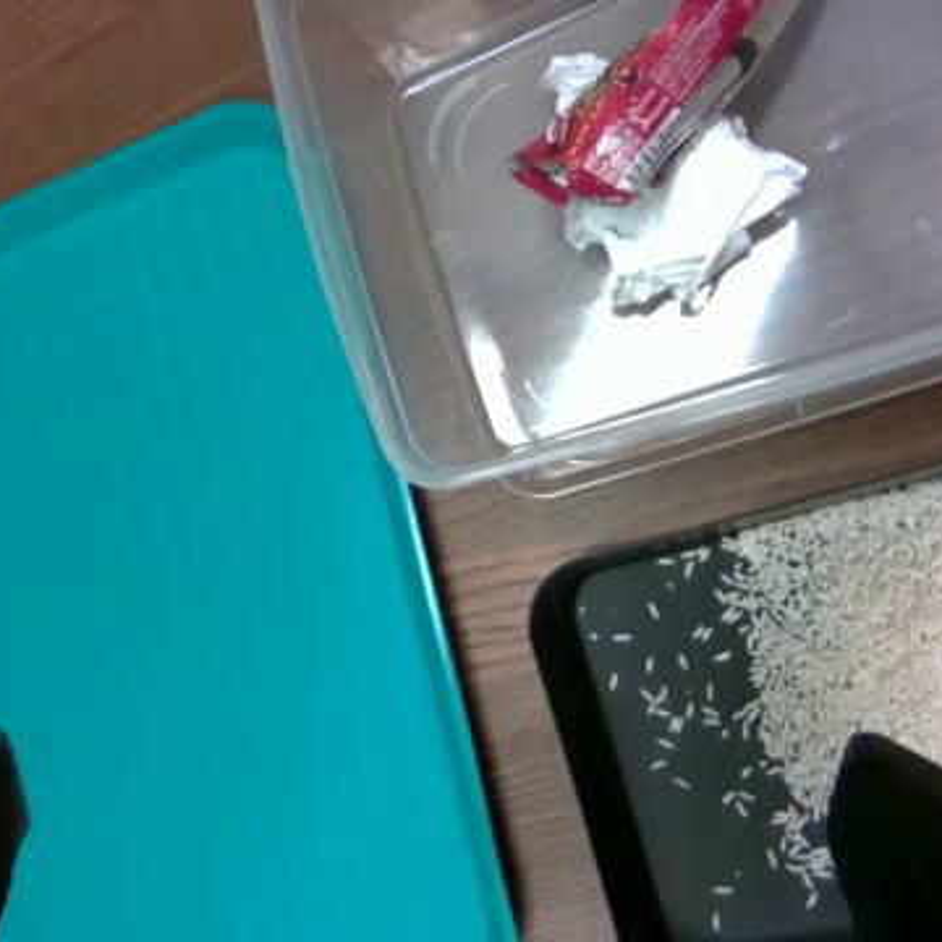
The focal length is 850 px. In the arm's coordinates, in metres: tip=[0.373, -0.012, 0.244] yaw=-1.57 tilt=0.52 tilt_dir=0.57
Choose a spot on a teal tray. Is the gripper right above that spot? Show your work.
Teal tray: pixel (147, 574)
Where the gripper would land: (612, 560)
Error right in the image ≈ -0.217 m
Error up in the image ≈ -0.016 m
Image right, in the arm's axes = (cos(yaw), sin(yaw)) = (cos(-1.57), sin(-1.57)) = (0.001, -1.000)
Image up, in the arm's axes = (-sin(yaw), cos(yaw)) = (1.000, 0.001)
Move = error right × image right + error up × image up = -0.217 × (0.001, -1.000) + (-0.016) × (1.000, 0.001) = (-0.016, 0.217) m
Target = tip + move = (0.373, -0.012) + (-0.016, 0.217) = (0.357, 0.205) m
Length of the move = √((-0.016)² + 0.217²) = 0.218 m
Lined up (within 0.02 m)? 0.218 ≥ 0.02, so no
